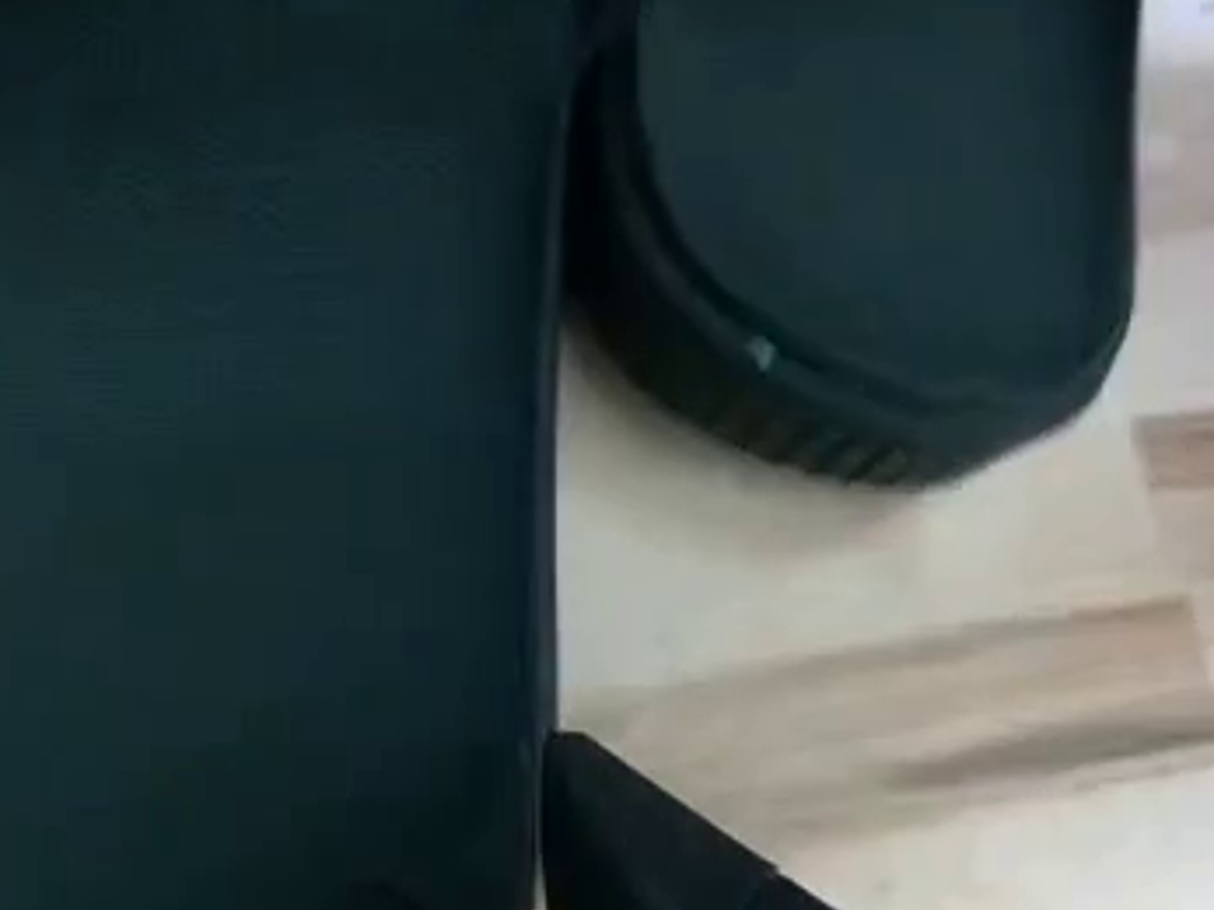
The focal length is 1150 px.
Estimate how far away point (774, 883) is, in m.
0.074
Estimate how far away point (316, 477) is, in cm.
14.4
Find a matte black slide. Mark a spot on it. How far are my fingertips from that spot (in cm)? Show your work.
Where the fingertips would meet: pixel (561, 786), depth ≈ 10.9 cm
Matte black slide: pixel (851, 257), depth ≈ 15.0 cm
Forward = object depth - fingertip depth = 15.0 - 10.9 = 4.1 cm
Right of the fingertips ≈ 4.2 cm
Down from the fingertips ≈ -6.2 cm
Straight-line distance = sqrt(forward^2 + right^2 + down^2) = sqrt(4.1^2 + 4.2^2 + (-6.2)^2) = 8.5 cm
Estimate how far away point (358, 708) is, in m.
0.141
